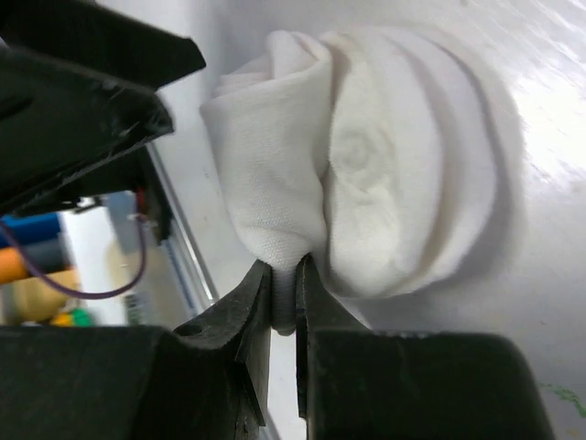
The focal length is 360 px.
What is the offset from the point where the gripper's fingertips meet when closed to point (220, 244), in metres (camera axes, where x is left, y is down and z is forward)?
(0.053, 0.000, 0.112)

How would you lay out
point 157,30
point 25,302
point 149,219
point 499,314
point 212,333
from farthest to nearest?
point 25,302, point 149,219, point 157,30, point 499,314, point 212,333

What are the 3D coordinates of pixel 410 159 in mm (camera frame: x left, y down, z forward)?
(-26, -14, 86)

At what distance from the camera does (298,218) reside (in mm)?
118

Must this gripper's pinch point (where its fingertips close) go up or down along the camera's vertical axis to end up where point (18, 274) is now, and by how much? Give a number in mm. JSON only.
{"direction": "down", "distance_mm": 321}

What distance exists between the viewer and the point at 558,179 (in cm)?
7.5

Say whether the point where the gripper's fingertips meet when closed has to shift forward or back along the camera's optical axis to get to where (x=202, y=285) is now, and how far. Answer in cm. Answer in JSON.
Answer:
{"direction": "forward", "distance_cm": 16.9}

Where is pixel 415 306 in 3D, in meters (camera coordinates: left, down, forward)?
(-0.037, 0.029, 0.117)

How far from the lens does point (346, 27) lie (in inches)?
4.47

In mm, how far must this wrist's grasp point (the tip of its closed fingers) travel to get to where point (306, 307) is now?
61

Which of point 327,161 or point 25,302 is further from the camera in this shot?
point 25,302

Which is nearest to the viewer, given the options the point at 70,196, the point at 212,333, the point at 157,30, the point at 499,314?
the point at 212,333

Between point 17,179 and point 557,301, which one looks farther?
point 17,179

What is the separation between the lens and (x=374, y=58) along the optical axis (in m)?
0.093

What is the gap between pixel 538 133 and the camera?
0.248ft

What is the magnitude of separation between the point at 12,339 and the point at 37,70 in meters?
0.087

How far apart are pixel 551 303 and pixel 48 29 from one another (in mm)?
202

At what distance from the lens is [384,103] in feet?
0.302

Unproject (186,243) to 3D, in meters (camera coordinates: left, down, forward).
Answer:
(0.106, 0.023, 0.333)

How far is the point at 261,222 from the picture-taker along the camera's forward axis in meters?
0.120

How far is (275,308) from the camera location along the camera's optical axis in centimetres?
10.1

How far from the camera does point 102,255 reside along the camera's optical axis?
1.891 meters

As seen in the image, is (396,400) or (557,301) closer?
(396,400)

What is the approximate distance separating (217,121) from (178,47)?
72 millimetres

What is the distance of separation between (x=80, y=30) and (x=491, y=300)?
0.610 ft
